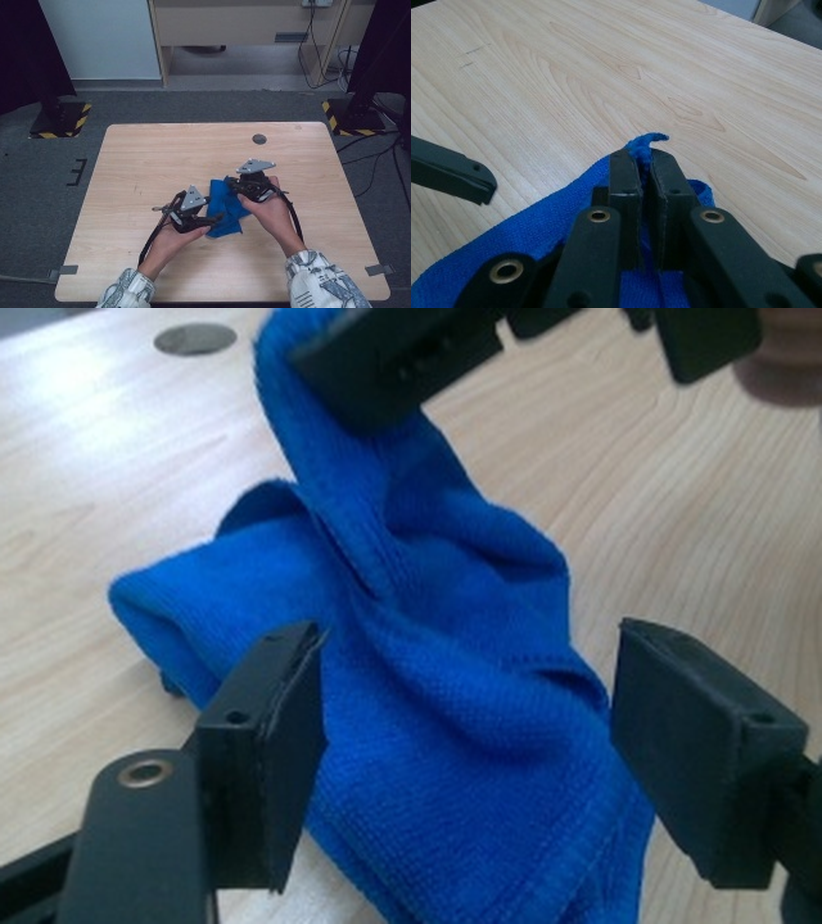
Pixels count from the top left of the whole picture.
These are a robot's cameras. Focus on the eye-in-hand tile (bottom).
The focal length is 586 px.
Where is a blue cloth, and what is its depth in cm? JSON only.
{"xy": [429, 699], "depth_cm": 14.1}
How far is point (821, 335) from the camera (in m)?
0.133
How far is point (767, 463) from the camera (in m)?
0.288
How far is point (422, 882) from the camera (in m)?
0.119
